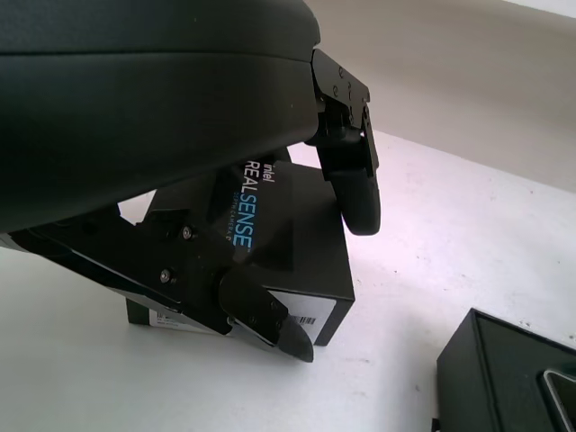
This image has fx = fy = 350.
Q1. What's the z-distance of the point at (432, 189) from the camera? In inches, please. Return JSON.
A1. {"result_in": 12.3}

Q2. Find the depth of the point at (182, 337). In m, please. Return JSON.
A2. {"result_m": 0.138}

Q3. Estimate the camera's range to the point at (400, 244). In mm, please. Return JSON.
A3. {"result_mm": 227}

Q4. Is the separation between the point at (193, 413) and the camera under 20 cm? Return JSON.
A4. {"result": true}

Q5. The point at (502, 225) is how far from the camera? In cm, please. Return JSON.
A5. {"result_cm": 28.4}

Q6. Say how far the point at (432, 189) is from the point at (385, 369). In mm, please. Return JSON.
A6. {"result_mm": 206}

